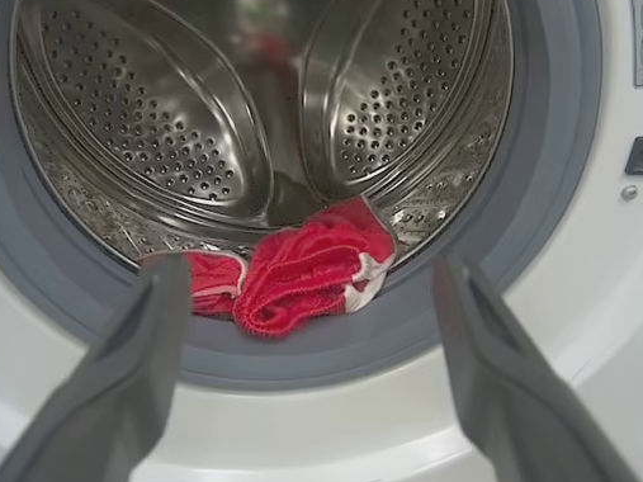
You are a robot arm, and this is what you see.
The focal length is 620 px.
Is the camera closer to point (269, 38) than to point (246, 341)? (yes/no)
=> No.
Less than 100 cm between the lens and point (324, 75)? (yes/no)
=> Yes.
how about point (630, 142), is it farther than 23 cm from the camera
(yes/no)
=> Yes.
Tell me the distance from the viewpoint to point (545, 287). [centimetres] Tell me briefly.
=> Roughly 37.1 cm.
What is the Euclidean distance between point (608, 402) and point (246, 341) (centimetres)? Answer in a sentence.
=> It comes to 22.8 cm.
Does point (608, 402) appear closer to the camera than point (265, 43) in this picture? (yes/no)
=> Yes.
